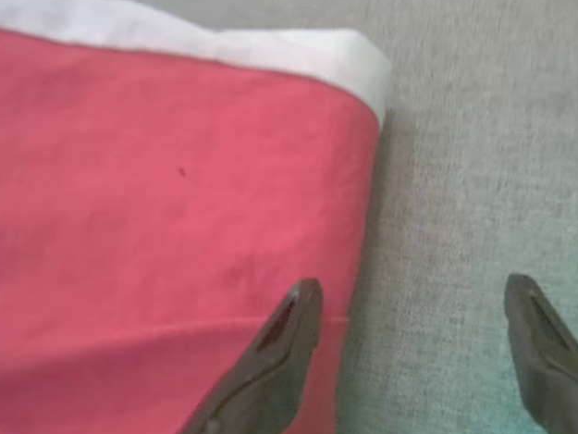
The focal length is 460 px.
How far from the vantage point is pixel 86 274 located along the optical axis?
0.12 m

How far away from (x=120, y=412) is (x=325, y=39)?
11.1cm

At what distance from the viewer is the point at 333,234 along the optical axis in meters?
0.12

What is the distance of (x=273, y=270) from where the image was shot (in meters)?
0.11

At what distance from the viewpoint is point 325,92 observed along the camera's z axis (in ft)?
0.42

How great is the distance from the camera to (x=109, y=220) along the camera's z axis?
0.13 meters

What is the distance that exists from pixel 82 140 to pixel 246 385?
9.1 centimetres

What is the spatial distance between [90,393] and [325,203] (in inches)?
2.75

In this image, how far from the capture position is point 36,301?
0.407 ft

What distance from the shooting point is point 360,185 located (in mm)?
125

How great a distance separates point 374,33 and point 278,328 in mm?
129

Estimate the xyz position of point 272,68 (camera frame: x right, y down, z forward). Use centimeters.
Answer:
(-0.4, -4.1, 13.5)

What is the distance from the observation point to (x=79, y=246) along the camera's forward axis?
127mm

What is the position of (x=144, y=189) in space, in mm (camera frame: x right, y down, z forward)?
(-36, -7, 130)

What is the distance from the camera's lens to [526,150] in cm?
12.9

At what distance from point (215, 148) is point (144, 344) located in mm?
52

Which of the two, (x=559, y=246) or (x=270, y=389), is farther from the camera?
(x=559, y=246)

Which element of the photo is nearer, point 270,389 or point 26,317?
point 270,389

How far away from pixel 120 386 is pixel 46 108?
0.08 metres

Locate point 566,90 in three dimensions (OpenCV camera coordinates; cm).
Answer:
(8.8, -4.2, 13.3)

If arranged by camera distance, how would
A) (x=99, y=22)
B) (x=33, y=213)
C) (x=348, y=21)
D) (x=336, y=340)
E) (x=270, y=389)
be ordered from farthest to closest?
(x=348, y=21) > (x=99, y=22) > (x=33, y=213) > (x=336, y=340) > (x=270, y=389)

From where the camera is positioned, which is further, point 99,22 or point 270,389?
point 99,22

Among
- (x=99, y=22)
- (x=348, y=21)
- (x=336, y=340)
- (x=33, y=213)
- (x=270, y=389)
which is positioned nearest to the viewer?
(x=270, y=389)
